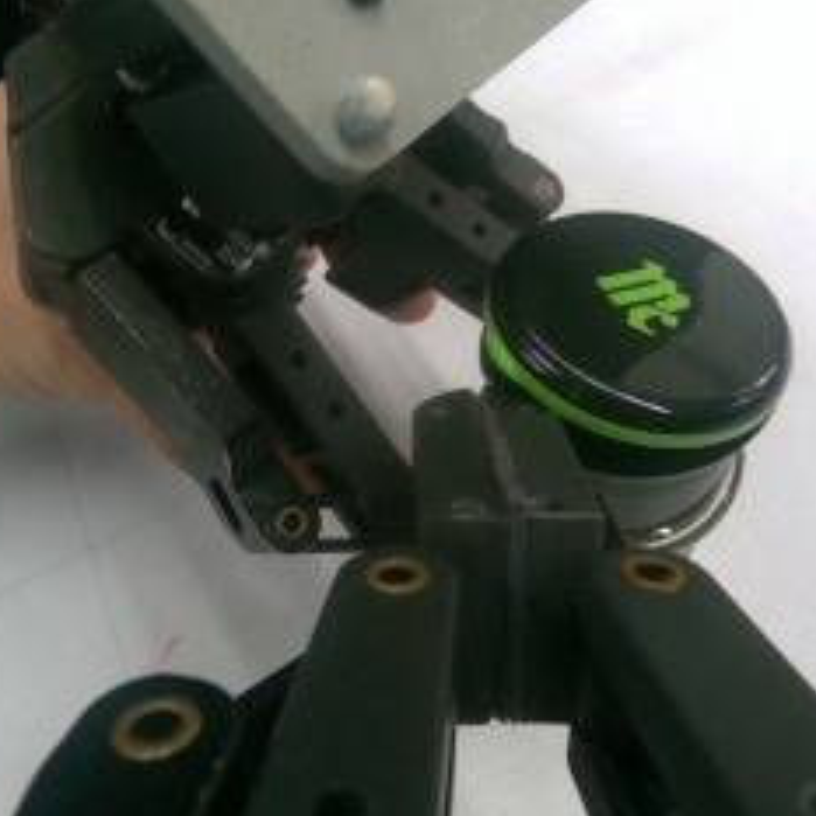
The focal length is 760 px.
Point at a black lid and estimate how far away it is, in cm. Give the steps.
Location: (639, 334)
Edges: (489, 294), (785, 368)
Apparent size = √((785 - 489)² + (368 - 294)²) = 305 px
True size ≈ 3.4 cm
Distance = focal length × true size / apparent size = 760 × 3.4 / 305 = 8.5 cm
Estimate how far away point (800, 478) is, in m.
0.20
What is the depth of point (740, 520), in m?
0.20
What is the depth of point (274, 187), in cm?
9.2
